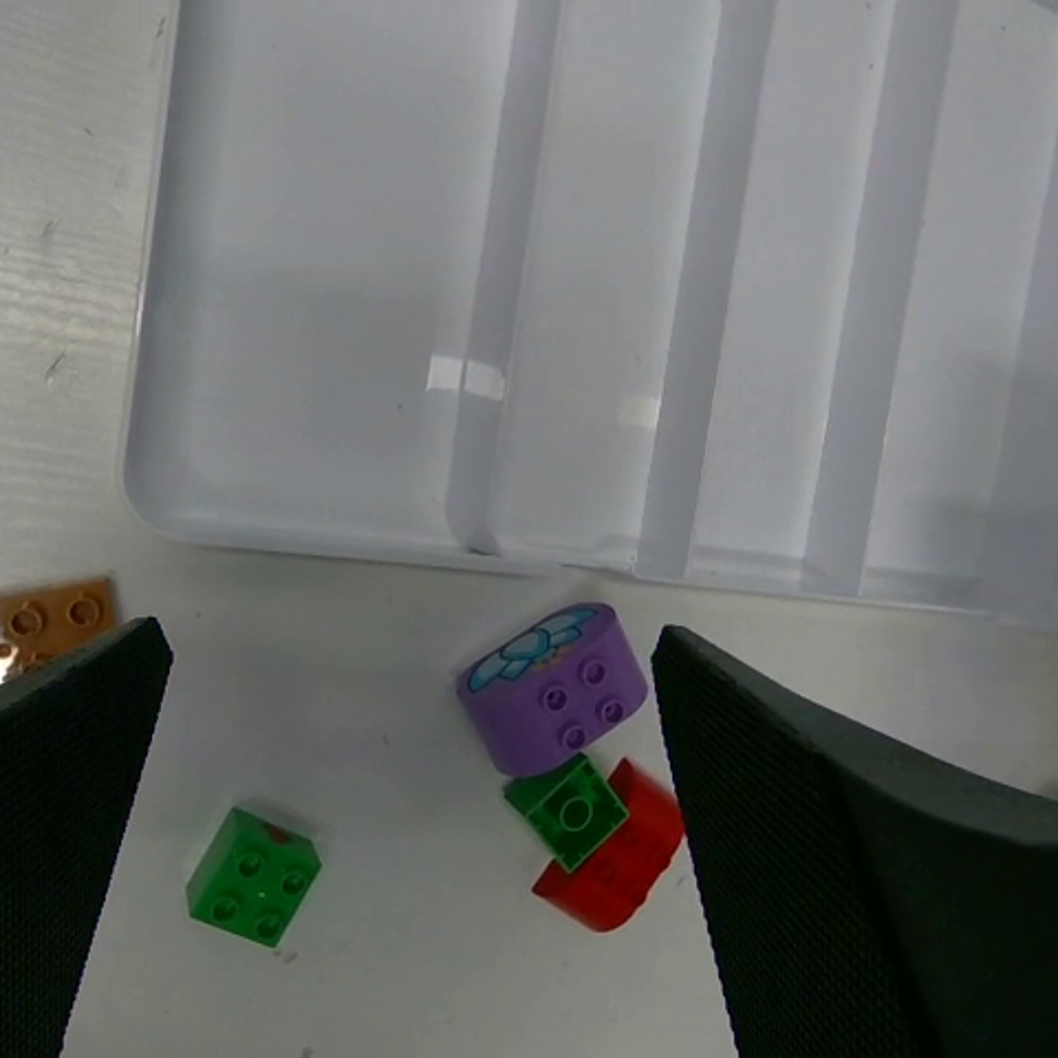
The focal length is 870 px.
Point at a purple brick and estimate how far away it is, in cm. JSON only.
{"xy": [547, 693], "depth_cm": 27.9}
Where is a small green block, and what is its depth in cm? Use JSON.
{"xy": [254, 876], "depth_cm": 27.3}
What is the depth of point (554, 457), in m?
0.309
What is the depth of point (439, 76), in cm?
28.1
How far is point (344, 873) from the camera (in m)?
0.305
